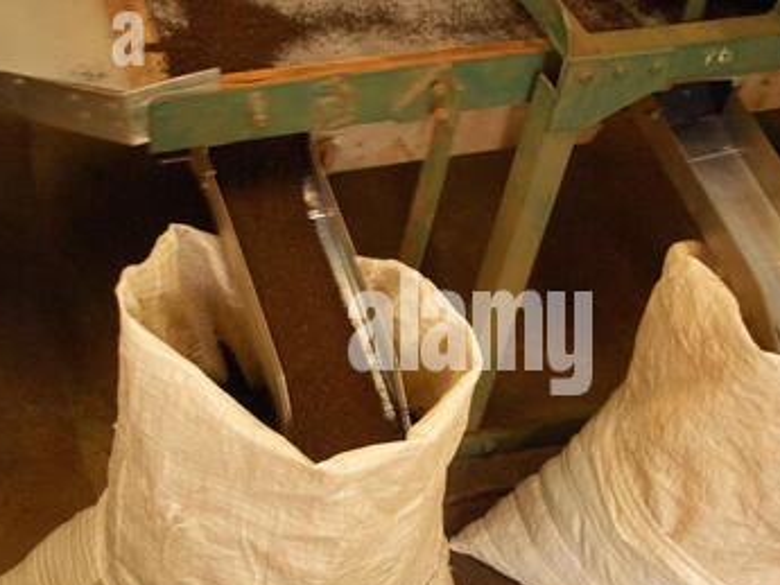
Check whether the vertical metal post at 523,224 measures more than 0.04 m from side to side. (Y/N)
Y.
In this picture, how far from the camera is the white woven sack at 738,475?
2.30 m.
